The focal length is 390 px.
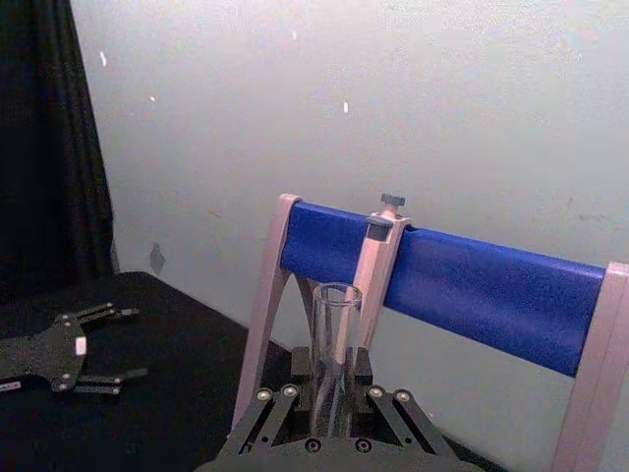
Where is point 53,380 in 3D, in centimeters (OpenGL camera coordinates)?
(-22.5, -12.5, -33.4)

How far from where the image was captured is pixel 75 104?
0.856 metres

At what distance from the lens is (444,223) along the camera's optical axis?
1.322 feet

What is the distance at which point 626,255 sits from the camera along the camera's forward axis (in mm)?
306

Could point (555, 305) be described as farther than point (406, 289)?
No

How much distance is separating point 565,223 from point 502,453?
261 mm

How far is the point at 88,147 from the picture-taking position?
2.896 feet

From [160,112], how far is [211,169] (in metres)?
0.172

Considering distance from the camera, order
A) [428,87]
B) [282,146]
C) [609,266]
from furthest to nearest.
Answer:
1. [282,146]
2. [428,87]
3. [609,266]

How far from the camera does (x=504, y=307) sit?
0.258m

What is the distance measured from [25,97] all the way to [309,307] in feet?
2.612

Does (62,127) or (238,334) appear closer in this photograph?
(238,334)

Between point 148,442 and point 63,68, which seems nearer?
point 148,442

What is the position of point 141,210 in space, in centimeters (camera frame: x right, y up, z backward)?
(-37.4, 5.5, -84.5)

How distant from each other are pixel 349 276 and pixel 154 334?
438 millimetres

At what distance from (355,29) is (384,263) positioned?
0.277 m

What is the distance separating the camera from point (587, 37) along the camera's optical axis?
0.294 m

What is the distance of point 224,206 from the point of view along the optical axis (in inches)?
25.56

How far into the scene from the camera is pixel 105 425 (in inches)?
17.52

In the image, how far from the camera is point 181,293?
2.591ft

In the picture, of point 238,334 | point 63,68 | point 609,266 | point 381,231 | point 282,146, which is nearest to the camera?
point 609,266

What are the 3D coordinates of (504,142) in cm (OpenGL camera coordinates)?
(17.4, 8.5, -34.7)

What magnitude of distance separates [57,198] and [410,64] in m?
0.867
